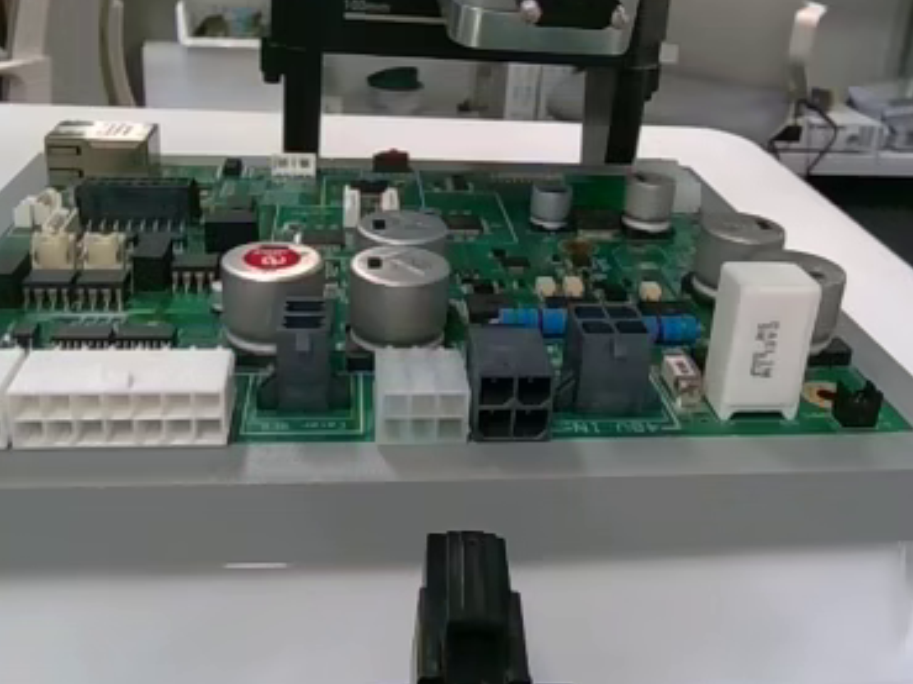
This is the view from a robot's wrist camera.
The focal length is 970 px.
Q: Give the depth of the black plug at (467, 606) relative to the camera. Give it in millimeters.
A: 118 millimeters.
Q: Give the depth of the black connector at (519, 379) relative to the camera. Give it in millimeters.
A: 154 millimeters.
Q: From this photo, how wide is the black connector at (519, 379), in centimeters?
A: 1.3 centimeters.
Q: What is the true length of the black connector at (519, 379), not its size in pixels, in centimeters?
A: 1.9 centimeters.
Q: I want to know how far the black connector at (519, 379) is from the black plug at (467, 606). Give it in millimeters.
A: 44 millimeters.
